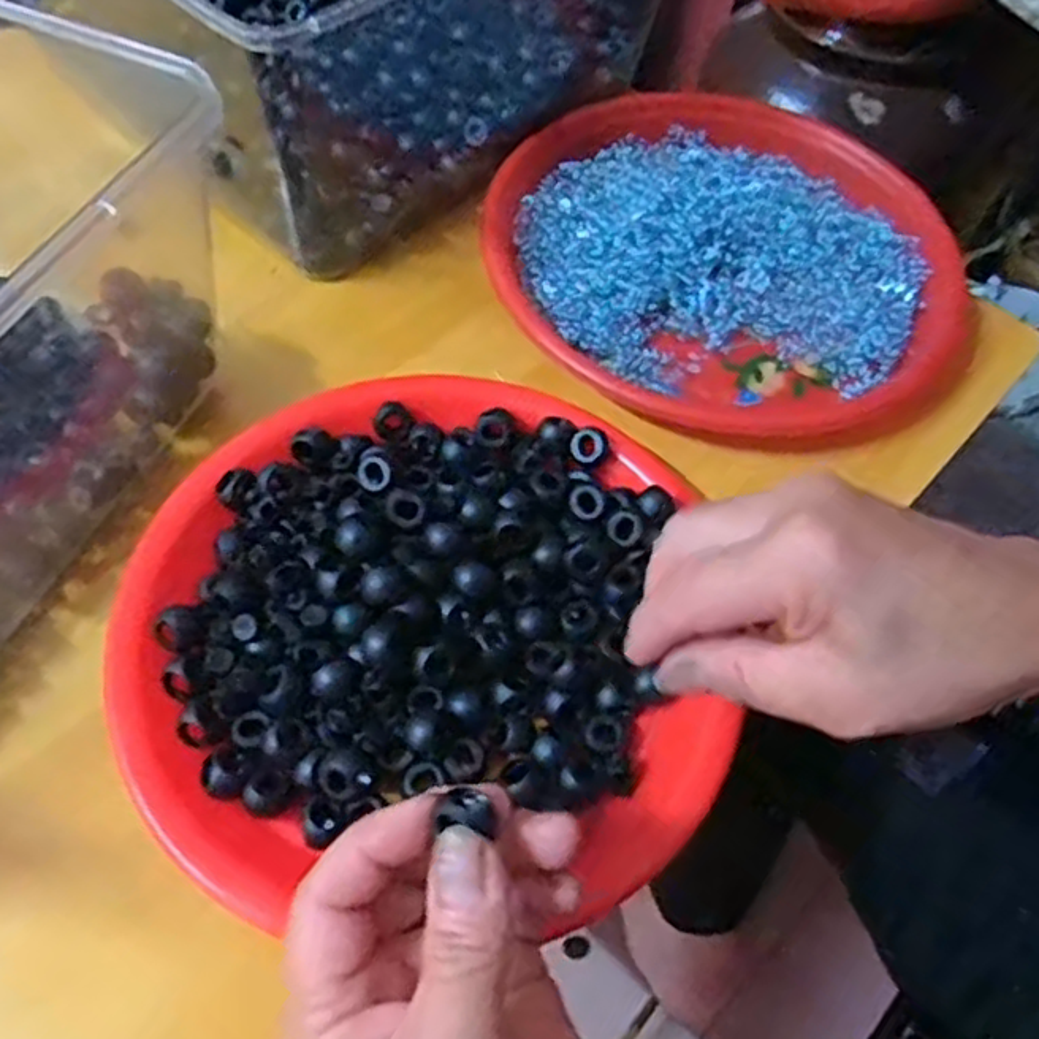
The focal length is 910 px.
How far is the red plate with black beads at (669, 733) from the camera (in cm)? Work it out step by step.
Edges: (103, 713), (742, 713)
Actual size ≈ 24.4 cm
Size in the image = 742 - 103 = 639 px
Distance from the camera = focal length × actual size / size in the image = 910 × 24.4 / 639 = 34.7 cm
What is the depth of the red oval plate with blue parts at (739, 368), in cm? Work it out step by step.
Edges: (487, 190), (968, 349)
Actual size ≈ 26.3 cm
Size in the image = √((968 - 487)² + (349 - 190)²) = 507 px
Distance from the camera = focal length × actual size / size in the image = 910 × 26.3 / 507 = 47.2 cm
